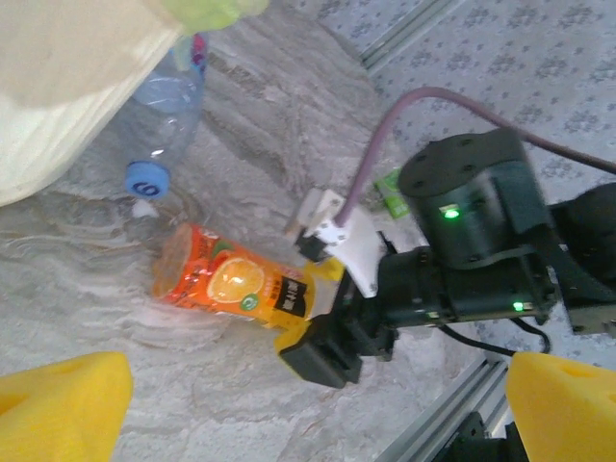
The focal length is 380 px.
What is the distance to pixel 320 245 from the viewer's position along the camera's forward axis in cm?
25.5

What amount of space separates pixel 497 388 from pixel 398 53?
28.88 inches

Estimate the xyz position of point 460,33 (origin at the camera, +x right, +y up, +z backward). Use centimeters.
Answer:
(30.8, 41.2, -77.8)

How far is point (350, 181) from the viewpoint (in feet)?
1.926

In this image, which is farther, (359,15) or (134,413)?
(359,15)

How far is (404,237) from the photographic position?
0.641 meters

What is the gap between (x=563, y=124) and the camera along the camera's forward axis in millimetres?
673

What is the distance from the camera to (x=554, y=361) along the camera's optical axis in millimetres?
81

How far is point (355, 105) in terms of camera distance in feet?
2.347

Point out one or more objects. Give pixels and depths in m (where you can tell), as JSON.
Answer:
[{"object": "orange juice bottle", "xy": [225, 282], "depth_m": 0.280}, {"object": "green bottle", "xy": [390, 191]}, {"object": "clear blue-capped bottle", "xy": [163, 116]}, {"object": "bin wall", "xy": [57, 87]}]

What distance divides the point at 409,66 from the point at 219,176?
641mm

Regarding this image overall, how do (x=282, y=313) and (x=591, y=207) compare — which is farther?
(x=282, y=313)

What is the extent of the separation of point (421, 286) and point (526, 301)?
0.210 feet

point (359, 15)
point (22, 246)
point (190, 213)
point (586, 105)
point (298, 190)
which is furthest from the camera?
point (359, 15)

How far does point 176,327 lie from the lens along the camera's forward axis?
0.979 ft

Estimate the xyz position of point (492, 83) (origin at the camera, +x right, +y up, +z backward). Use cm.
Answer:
(35.7, 29.5, -74.5)

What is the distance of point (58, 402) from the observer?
0.069 m

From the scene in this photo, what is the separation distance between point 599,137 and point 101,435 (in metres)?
0.804
